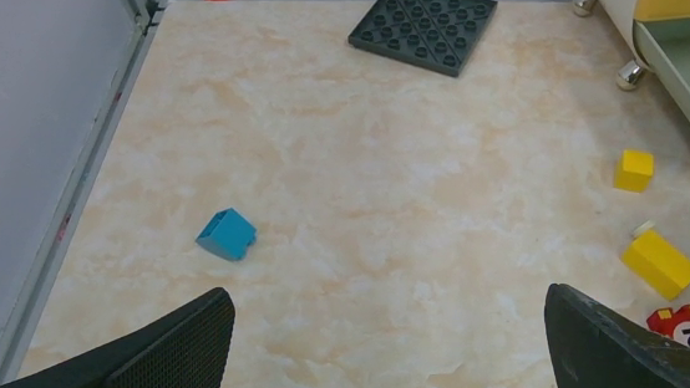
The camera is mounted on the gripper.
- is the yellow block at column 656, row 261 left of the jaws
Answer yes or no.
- no
